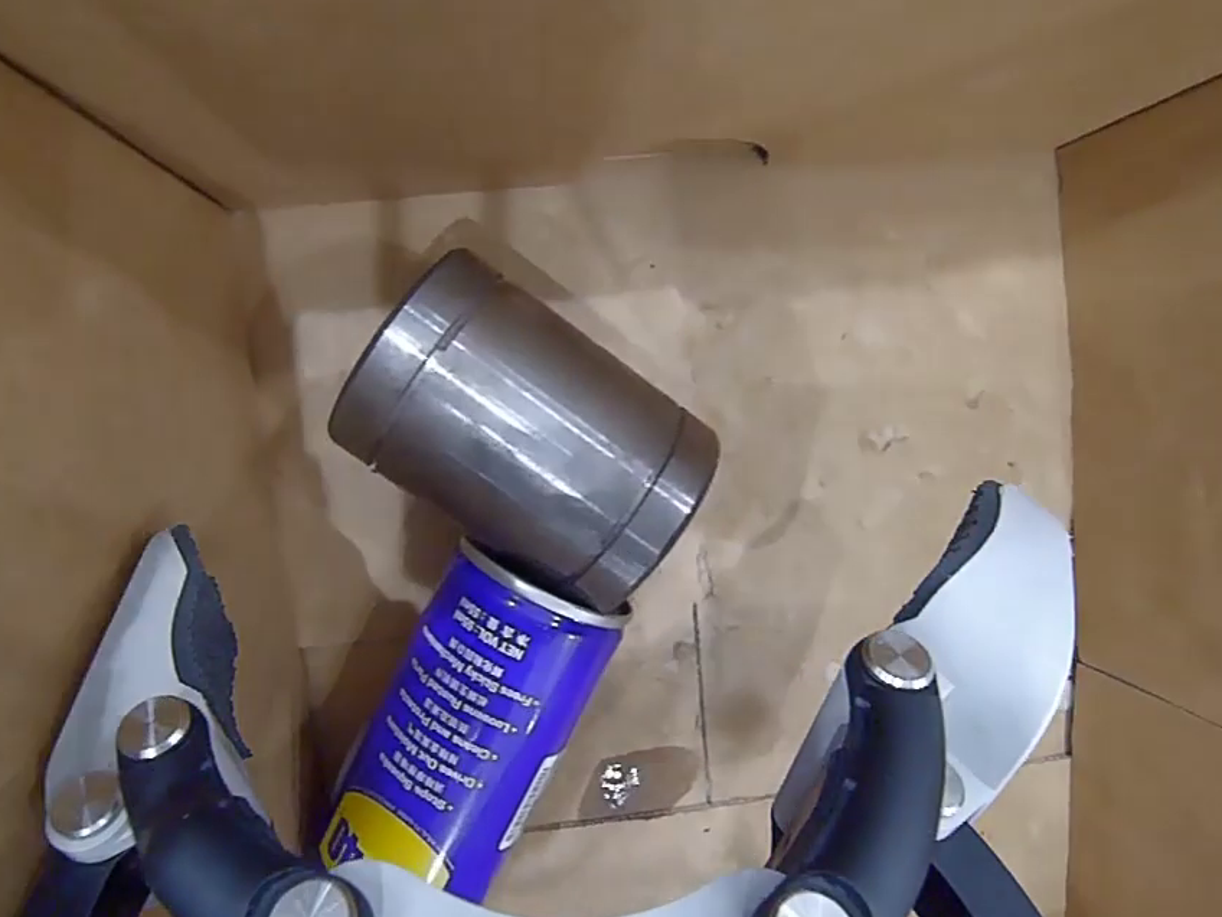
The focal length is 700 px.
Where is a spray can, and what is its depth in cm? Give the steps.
Pixel: (450, 767)
Edge pixels: (388, 692), (549, 775)
Size in pixels = √((549 − 388)² + (775 − 692)²) = 181 px
Actual size ≈ 4.0 cm
Distance = focal length × actual size / size in pixels = 700 × 4.0 / 181 = 15.5 cm
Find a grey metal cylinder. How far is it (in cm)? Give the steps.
Pixel: (476, 397)
Edge pixels: (380, 330), (675, 539)
Size in pixels = √((675 − 380)² + (539 − 330)²) = 362 px
Actual size ≈ 6.8 cm
Distance = focal length × actual size / size in pixels = 700 × 6.8 / 362 = 13.1 cm
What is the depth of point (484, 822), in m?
0.149
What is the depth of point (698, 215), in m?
0.180
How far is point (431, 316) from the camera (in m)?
0.129
